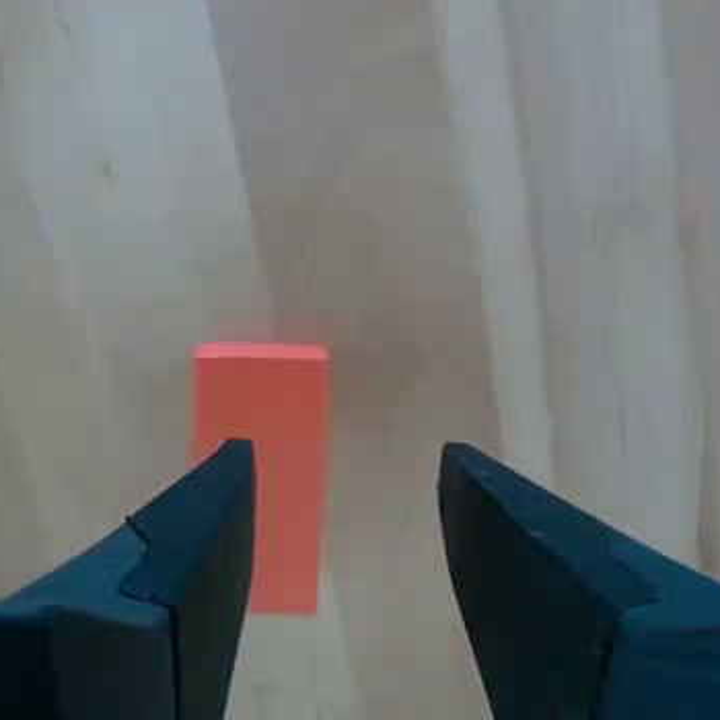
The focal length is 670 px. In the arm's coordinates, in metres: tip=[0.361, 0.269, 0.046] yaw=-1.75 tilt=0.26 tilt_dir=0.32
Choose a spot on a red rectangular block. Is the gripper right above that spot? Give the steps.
Red rectangular block: pixel (258, 387)
Where the gripper would land: (360, 414)
Gap right in the image ≈ -0.021 m
Gap up in the image ≈ 0.008 m
Image right, in the arm's axes = (cos(yaw), sin(yaw)) = (cos(-1.75), sin(-1.75)) = (-0.178, -0.984)
Image up, in the arm's axes = (-sin(yaw), cos(yaw)) = (0.984, -0.178)
Move = gap right × image right + gap up × image up = -0.021 × (-0.178, -0.984) + 0.008 × (0.984, -0.178) = (0.012, 0.019) m
Target = tip + move = (0.361, 0.269) + (0.012, 0.019) = (0.373, 0.288) m
Length of the move = √(0.012² + 0.019²) = 0.022 m
Lined up (within 0.02 m)? 0.022 ≥ 0.02, so no
